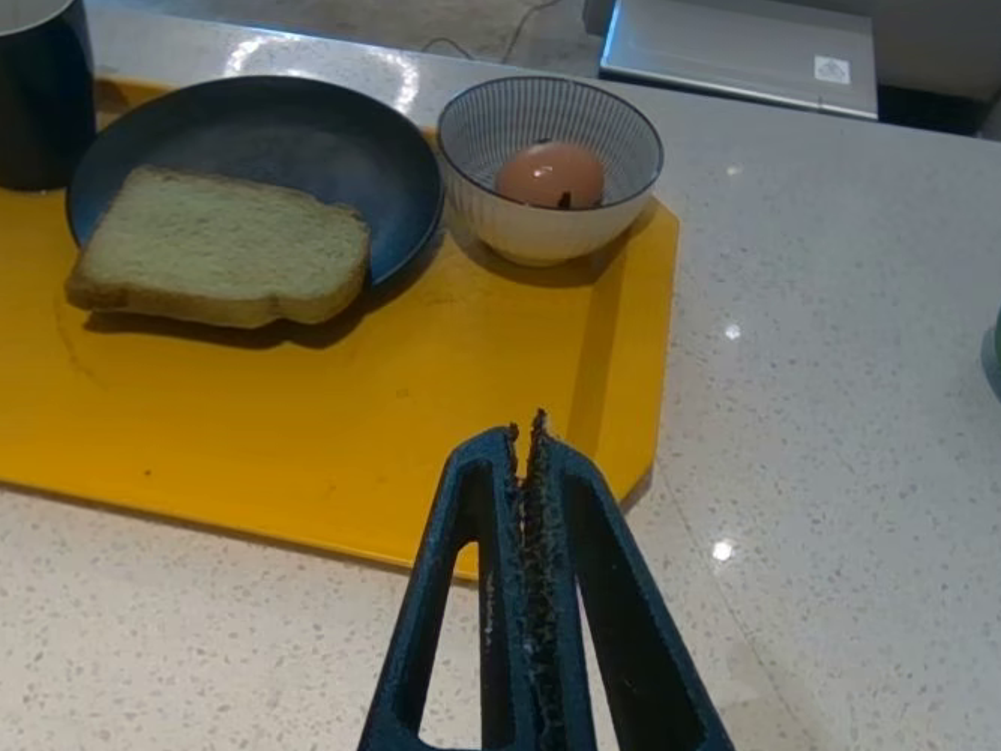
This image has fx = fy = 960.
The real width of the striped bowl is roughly 11.2 centimetres.
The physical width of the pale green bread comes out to 13.6 centimetres.
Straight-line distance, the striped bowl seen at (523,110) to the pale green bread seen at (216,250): 18.5 centimetres.
